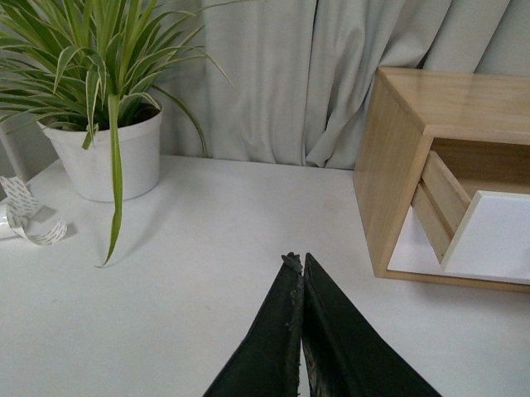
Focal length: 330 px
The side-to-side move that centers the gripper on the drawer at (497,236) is 16 centimetres right.
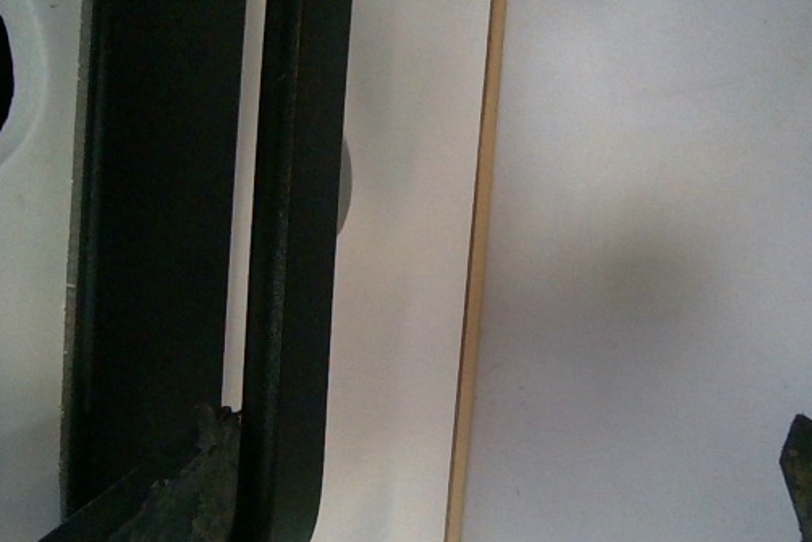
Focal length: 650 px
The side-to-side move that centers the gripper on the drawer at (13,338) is 7 centimetres left.
